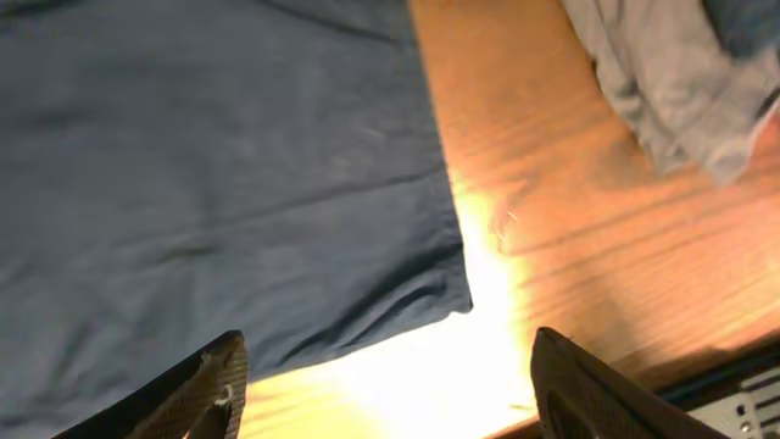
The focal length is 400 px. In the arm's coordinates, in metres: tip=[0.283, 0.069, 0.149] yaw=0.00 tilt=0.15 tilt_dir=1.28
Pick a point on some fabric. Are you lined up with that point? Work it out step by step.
Fabric: at (226, 199)
Going straight down, the gripper lands at: (376, 198)
Error right in the image ~ -0.097 m
Error up in the image ~ -0.001 m
Image right, in the arm's axes = (cos(yaw), sin(yaw)) = (cos(0.00), sin(0.00)) = (1.000, 0.000)
Image up, in the arm's axes = (-sin(yaw), cos(yaw)) = (0.000, 1.000)
Move = error right * image right + error up * image up = -0.097 * (1.000, 0.000) + (-0.001) * (0.000, 1.000) = (-0.097, -0.001) m
Goal = tip + move = (0.283, 0.069) + (-0.097, -0.001) = (0.186, 0.068) m
Distance to move = sqrt((-0.097)**2 + (-0.001)**2) = 0.097 m
Lined up (within 0.02 m)? 0.097 >= 0.02, so no
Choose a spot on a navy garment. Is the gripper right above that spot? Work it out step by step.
Navy garment: at (746, 20)
Going straight down, the gripper lands at: (376, 198)
Error right in the image ~ 0.181 m
Error up in the image ~ 0.100 m
Image right, in the arm's axes = (cos(yaw), sin(yaw)) = (cos(0.00), sin(0.00)) = (1.000, 0.000)
Image up, in the arm's axes = (-sin(yaw), cos(yaw)) = (0.000, 1.000)
Move = error right * image right + error up * image up = 0.181 * (1.000, 0.000) + 0.100 * (0.000, 1.000) = (0.181, 0.100) m
Goal = tip + move = (0.283, 0.069) + (0.181, 0.100) = (0.464, 0.169) m
Distance to move = sqrt(0.181**2 + 0.100**2) = 0.207 m
Lined up (within 0.02 m)? 0.207 >= 0.02, so no
